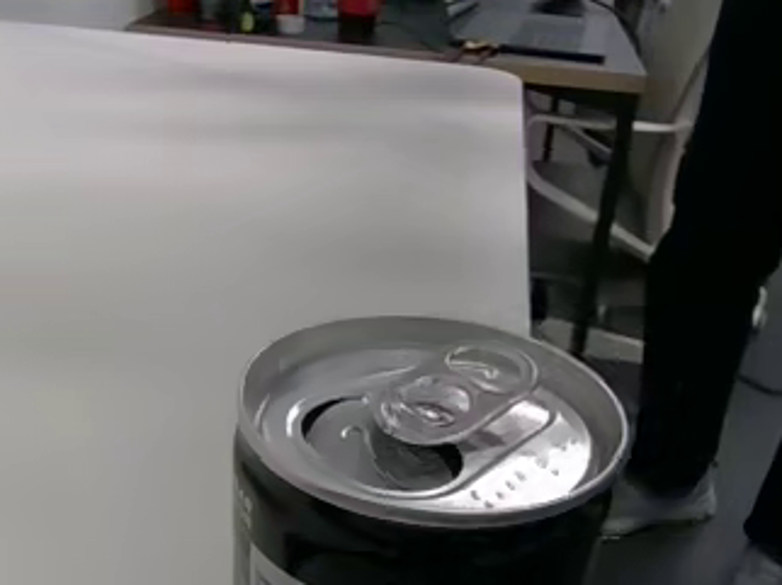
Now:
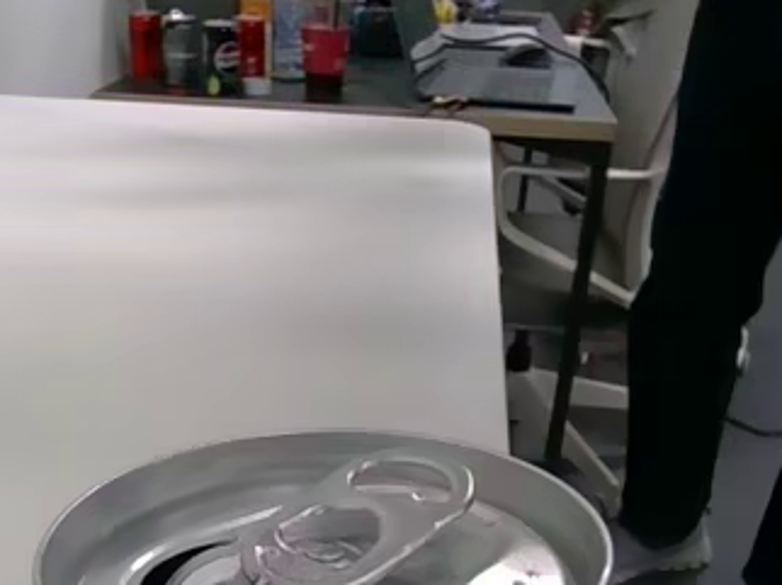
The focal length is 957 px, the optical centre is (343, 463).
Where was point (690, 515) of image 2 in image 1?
[698, 466]
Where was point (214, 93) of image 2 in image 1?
[248, 30]
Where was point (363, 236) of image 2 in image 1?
[399, 175]
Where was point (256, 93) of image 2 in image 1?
[289, 31]
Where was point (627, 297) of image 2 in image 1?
[647, 250]
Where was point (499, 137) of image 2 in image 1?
[528, 85]
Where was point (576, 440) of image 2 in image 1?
hidden
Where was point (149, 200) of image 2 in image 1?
[198, 133]
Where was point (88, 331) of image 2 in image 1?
[150, 251]
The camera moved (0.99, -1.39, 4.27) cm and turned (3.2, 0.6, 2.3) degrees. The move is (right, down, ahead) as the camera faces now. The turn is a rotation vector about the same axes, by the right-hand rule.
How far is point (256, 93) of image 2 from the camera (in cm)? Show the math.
Same point in image 1: (289, 31)
Lens distortion: small
With the camera's turn undone = (289, 31) rotated by (-3.2, -0.6, -2.3) degrees = (264, 96)
Shift in x = 264 - 256 = 8 px, too small to triangulate
Depth by eye ~ 151.1 cm
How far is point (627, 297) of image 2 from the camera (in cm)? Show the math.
Same point in image 1: (647, 250)
Lens distortion: small
With the camera's turn undone = (647, 250) rotated by (-3.2, -0.6, -2.3) degrees = (625, 294)
Shift in y = 294 - 297 = -3 px, too small to triangulate
Depth by eye ~ 160.5 cm
